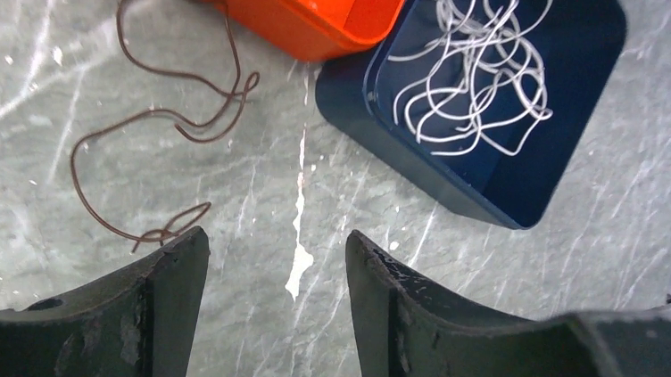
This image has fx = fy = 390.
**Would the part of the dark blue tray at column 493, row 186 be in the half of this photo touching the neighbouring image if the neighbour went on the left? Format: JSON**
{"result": "no"}

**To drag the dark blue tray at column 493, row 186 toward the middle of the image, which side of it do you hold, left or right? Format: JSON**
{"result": "left"}

